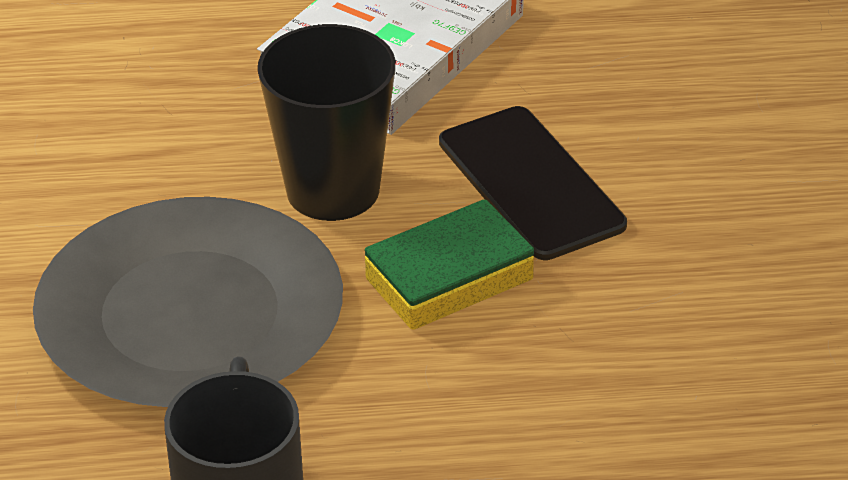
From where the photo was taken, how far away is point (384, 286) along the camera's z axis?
156.2 cm

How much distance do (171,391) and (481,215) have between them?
243 millimetres

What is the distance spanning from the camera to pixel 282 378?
149.8 cm

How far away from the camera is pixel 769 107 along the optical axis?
67.65 inches

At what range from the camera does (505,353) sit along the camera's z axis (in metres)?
1.534

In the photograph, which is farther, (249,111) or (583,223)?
(249,111)

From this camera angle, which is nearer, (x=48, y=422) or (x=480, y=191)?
(x=48, y=422)

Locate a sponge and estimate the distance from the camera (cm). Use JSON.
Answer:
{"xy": [449, 263], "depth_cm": 155.7}

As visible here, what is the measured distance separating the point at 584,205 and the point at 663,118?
0.120 meters

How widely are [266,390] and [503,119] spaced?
0.368m

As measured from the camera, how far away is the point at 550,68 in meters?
1.756

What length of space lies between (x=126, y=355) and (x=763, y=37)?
551 mm

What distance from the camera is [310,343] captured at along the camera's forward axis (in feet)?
4.996

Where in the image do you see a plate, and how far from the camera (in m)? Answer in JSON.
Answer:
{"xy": [186, 297], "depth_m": 1.571}

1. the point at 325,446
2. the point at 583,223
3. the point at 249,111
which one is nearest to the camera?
the point at 325,446

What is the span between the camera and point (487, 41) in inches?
69.77

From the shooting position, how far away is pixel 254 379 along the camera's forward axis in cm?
140.8

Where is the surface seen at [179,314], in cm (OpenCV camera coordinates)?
(-15.8, 4.8, 155.9)

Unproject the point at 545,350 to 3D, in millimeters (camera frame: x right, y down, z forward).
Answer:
(77, 70, 1535)
